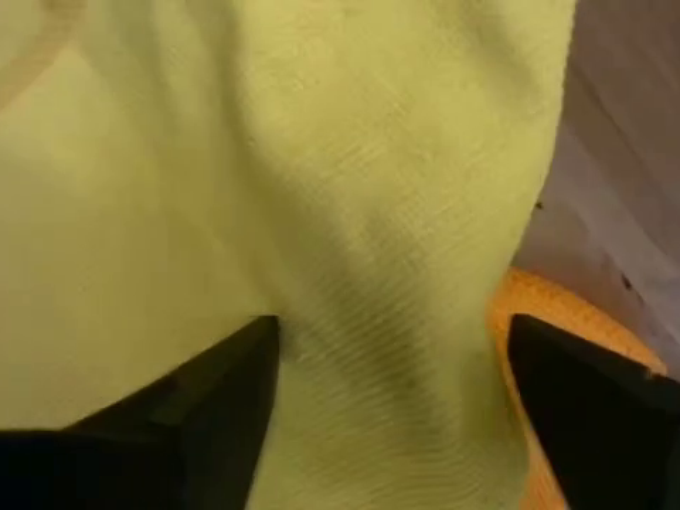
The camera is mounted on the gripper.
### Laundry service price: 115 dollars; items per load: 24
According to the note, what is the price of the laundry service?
115 dollars

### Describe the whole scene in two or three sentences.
A close-up view shows a folded or rumpled yellow cloth filling most of the frame, with part of an orange cloth showing at the lower right. Two dark gripper fingers reach in from the bottom corners. A brownish, wood-like surface is visible along the right side.

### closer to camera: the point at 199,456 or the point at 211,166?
The point at 199,456

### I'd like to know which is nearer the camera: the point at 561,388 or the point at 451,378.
The point at 561,388

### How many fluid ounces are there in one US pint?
There are 16 US fluid ounces in one US pint.

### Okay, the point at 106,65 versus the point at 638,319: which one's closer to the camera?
The point at 106,65

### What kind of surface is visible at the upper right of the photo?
A brownish, wood-like surface

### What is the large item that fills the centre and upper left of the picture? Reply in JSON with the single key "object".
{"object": "yellow cloth"}

